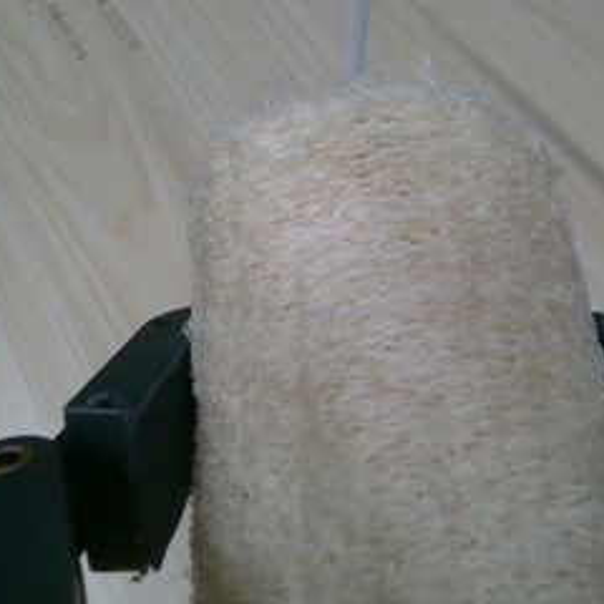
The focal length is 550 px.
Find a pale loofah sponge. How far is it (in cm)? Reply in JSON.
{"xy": [411, 464], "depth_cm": 6.1}
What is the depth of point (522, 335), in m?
0.07
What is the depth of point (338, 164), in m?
0.07
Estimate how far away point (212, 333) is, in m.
0.07
